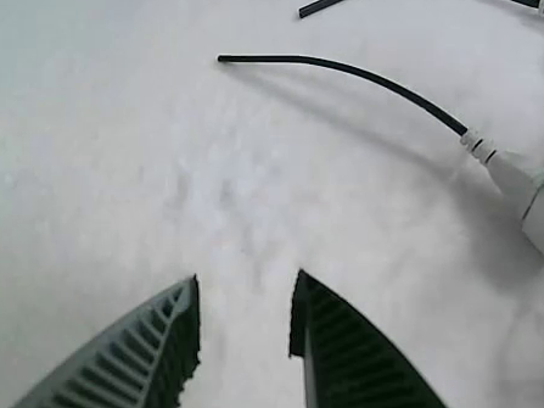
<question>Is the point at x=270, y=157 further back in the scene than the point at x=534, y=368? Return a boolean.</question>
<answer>True</answer>
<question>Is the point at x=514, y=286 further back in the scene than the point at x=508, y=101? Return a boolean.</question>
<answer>False</answer>
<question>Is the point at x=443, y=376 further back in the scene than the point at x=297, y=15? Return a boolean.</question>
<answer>False</answer>
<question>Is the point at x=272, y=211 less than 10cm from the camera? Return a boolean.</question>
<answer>False</answer>
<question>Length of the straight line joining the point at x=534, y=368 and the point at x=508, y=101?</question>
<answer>9.9cm.</answer>
